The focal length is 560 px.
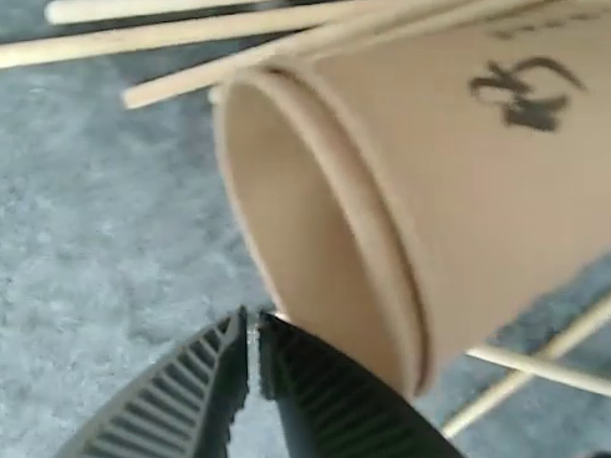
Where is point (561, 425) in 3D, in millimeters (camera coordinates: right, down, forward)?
(100, 77, 223)

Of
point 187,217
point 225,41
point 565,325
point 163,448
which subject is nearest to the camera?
point 163,448

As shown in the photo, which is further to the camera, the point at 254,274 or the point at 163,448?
the point at 254,274

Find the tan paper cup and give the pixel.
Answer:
(457, 173)

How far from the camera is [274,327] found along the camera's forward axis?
4.55 inches

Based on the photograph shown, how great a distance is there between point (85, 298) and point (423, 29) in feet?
0.438

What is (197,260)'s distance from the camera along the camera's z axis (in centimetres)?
18.1

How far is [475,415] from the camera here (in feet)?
0.707

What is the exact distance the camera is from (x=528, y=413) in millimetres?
219

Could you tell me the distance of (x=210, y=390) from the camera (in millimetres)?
94

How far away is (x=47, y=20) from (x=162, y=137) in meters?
0.041

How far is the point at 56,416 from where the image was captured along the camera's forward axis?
0.676 feet

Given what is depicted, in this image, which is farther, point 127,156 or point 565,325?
point 565,325

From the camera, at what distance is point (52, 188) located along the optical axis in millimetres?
168

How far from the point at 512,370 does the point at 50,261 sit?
0.166 metres

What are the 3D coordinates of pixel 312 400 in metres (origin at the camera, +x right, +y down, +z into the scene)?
(0.001, 0.030, 0.097)

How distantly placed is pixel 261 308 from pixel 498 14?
0.114m

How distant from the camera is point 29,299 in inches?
7.25
